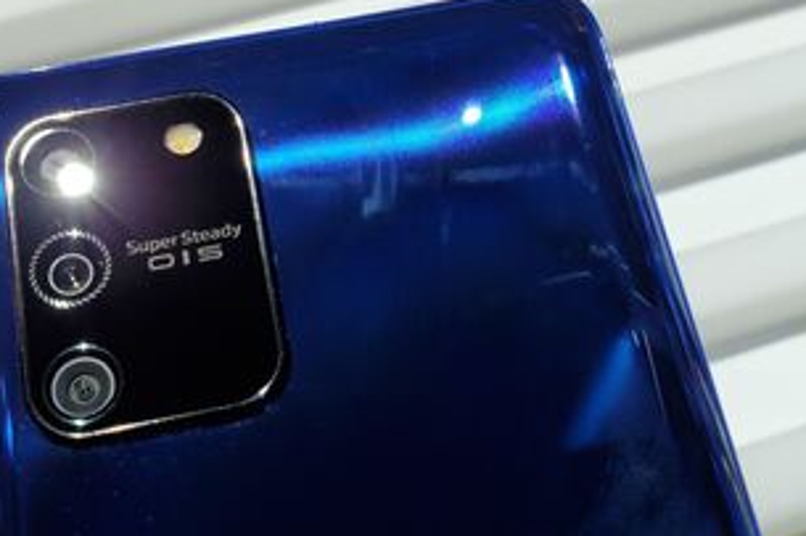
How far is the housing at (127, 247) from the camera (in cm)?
10.9
